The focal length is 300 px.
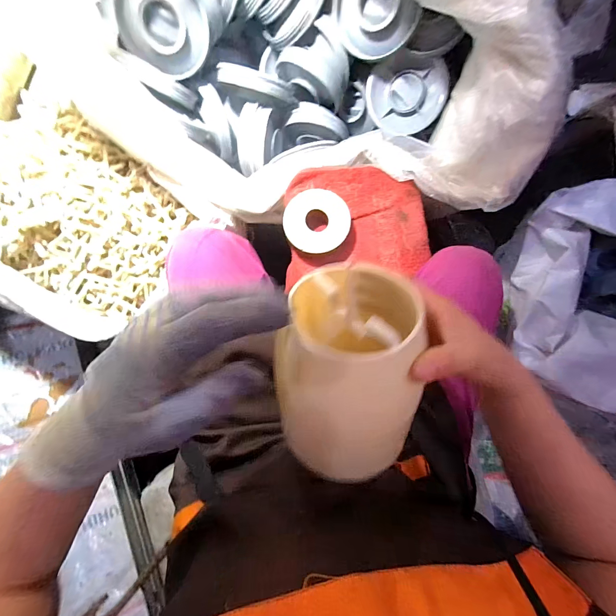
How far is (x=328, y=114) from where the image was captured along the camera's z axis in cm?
58.3

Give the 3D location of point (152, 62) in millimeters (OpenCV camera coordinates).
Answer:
(-256, -405, 495)

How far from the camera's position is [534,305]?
0.484 meters

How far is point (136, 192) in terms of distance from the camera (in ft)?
1.651

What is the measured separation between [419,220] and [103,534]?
0.874 m

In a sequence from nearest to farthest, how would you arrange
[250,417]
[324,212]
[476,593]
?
[476,593], [250,417], [324,212]

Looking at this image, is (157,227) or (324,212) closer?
(324,212)

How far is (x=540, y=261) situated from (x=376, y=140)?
1.091 ft

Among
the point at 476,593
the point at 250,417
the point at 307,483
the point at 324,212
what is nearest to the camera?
the point at 476,593

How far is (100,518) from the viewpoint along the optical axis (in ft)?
2.061

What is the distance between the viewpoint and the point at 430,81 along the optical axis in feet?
1.739

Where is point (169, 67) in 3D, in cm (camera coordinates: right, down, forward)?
(-23.2, -40.3, 50.1)

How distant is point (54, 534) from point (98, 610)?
0.518 m

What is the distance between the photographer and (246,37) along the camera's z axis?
2.041 feet

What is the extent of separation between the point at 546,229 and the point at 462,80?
26.8 centimetres

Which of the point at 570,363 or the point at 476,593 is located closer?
the point at 476,593

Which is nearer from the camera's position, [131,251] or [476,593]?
[476,593]

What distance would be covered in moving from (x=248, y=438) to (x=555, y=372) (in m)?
0.493

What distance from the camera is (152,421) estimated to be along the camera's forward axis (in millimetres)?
158

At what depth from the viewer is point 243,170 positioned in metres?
0.565

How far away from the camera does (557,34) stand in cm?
30.7

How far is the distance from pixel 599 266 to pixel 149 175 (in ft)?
2.786

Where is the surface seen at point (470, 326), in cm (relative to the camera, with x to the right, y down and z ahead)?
(13.1, 1.5, 24.1)
